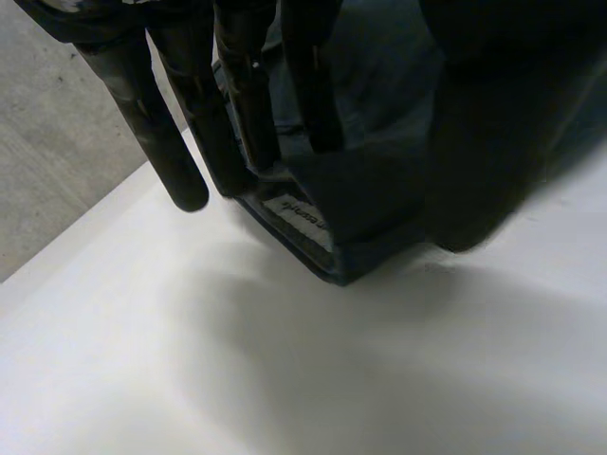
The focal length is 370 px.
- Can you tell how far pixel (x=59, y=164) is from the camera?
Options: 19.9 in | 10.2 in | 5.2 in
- 19.9 in
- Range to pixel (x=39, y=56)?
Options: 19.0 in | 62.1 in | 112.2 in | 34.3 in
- 19.0 in
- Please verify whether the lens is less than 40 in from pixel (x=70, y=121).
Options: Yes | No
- Yes
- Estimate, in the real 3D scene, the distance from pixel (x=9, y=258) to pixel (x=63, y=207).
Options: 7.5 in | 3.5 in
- 3.5 in
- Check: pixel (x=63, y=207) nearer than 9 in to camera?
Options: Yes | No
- No
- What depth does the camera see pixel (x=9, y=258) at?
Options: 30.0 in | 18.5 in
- 18.5 in
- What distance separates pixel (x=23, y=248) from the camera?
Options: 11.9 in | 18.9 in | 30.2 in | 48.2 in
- 18.9 in
